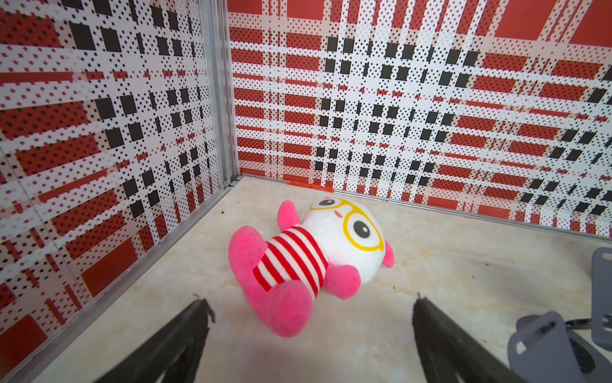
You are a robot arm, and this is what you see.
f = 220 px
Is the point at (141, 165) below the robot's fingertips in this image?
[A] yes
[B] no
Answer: B
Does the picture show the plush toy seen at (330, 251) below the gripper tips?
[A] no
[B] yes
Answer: A
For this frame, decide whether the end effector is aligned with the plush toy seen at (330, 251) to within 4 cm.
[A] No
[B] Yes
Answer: A
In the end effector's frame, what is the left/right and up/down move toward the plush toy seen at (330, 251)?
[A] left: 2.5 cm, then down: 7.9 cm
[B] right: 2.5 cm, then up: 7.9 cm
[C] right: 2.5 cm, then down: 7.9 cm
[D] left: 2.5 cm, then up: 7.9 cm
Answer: C
